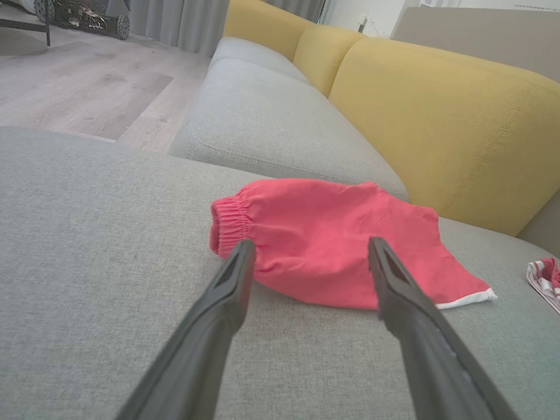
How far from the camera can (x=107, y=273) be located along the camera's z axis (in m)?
0.210

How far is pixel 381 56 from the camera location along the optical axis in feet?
3.550

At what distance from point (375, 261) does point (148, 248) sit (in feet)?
0.662

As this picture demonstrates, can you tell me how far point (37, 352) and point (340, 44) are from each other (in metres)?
1.737

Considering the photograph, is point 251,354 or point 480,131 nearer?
point 251,354

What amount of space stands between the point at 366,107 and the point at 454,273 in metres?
0.925

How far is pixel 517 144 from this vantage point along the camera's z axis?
0.548 meters

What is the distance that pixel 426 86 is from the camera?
0.777 meters

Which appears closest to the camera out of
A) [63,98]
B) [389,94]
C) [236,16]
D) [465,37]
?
[389,94]

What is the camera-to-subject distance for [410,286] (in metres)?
0.076

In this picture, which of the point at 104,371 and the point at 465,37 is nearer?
the point at 104,371

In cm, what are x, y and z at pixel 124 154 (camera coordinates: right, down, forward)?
(-19.2, -6.9, 37.7)

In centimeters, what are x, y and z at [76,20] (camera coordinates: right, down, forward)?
(-165.9, -155.5, 247.6)

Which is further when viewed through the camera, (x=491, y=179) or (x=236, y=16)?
(x=236, y=16)

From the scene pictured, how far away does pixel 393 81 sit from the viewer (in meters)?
0.949

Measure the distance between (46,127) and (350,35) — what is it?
1.443m

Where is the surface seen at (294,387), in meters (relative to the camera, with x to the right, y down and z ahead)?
(0.009, 0.113, 0.175)

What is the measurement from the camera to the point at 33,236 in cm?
22.2

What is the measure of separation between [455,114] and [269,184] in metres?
0.650

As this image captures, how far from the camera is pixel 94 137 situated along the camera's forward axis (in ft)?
3.668

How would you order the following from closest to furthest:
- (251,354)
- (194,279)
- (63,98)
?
(251,354)
(194,279)
(63,98)

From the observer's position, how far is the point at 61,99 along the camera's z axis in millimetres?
1313

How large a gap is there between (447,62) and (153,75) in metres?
1.885
